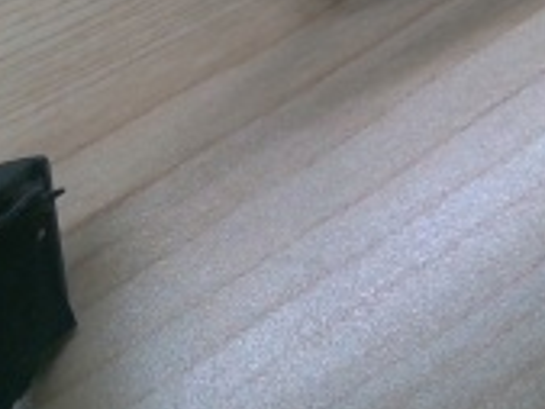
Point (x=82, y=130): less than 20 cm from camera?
Yes.

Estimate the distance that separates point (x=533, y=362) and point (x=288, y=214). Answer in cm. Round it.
Around 4 cm, point to point.

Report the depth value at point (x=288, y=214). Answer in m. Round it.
0.10 m from the camera.

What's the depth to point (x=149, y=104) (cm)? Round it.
11 cm.

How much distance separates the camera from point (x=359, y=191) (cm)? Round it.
Estimated at 10 cm.

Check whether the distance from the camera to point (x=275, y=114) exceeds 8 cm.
Yes.

